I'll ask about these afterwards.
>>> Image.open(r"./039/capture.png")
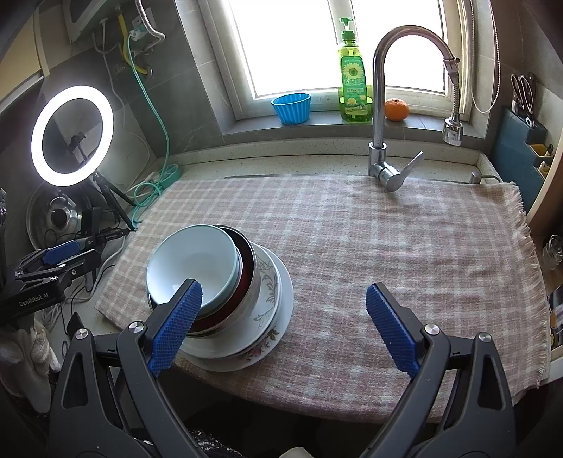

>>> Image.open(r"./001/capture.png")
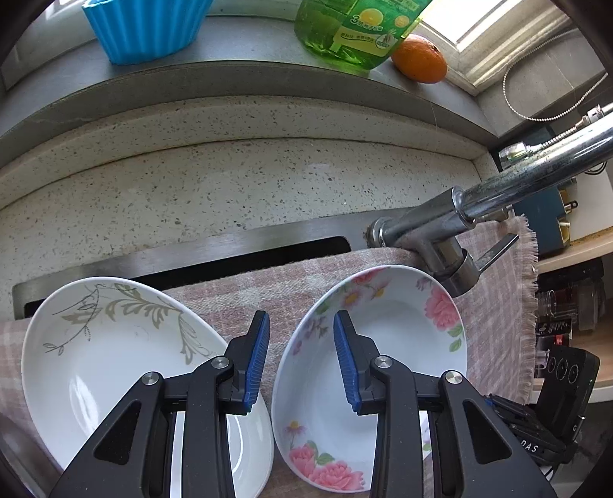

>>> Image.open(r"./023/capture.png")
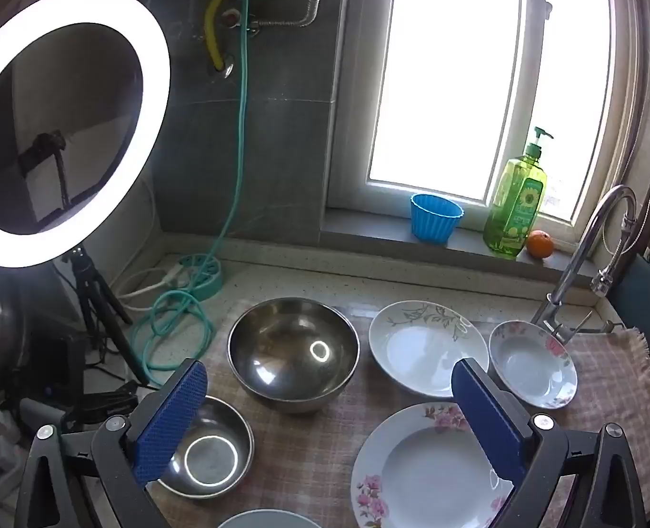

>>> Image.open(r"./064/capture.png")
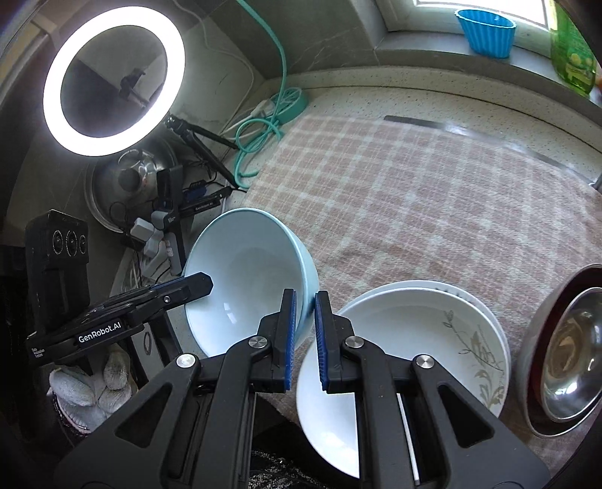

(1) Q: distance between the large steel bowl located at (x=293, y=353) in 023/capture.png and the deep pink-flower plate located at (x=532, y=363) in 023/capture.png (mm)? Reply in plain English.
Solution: It's about 387 mm.
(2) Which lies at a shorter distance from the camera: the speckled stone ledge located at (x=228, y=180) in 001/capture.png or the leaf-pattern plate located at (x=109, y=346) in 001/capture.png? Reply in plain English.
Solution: Should be the leaf-pattern plate.
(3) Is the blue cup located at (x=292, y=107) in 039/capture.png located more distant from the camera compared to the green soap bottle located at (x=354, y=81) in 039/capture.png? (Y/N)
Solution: Y.
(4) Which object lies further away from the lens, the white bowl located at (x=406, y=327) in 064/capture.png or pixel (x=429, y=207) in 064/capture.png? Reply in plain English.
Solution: It's pixel (x=429, y=207) in 064/capture.png.
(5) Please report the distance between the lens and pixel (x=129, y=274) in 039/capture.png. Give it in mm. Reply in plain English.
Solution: Somewhere near 386 mm.
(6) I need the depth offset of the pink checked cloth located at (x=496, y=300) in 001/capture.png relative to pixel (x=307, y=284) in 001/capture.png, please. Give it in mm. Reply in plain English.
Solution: Something like 95 mm.
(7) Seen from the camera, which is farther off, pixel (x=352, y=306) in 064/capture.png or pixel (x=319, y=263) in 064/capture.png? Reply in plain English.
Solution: Farther: pixel (x=319, y=263) in 064/capture.png
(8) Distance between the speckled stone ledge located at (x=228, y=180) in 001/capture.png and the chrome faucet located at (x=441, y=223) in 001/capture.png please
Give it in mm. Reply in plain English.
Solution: I'd say 181 mm.
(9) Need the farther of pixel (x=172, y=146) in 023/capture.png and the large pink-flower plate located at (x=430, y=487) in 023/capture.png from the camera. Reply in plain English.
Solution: Pixel (x=172, y=146) in 023/capture.png is the more distant one.
